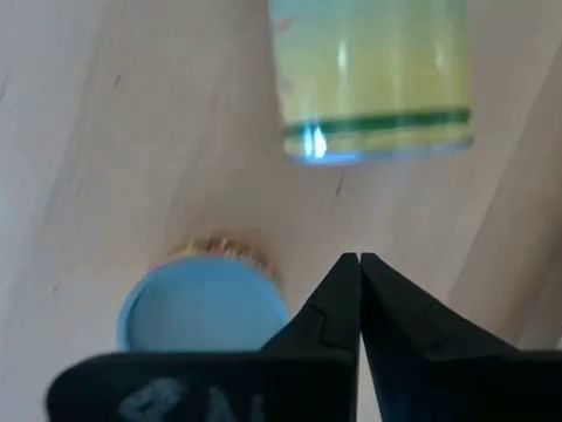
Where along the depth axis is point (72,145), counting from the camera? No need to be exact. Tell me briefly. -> Roughly 164 millimetres from the viewpoint.
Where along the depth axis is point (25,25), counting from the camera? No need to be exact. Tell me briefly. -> Roughly 155 millimetres from the viewpoint.
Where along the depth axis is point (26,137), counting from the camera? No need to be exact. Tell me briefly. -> Roughly 162 millimetres from the viewpoint.
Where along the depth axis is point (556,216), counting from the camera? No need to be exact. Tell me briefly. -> Roughly 180 millimetres from the viewpoint.
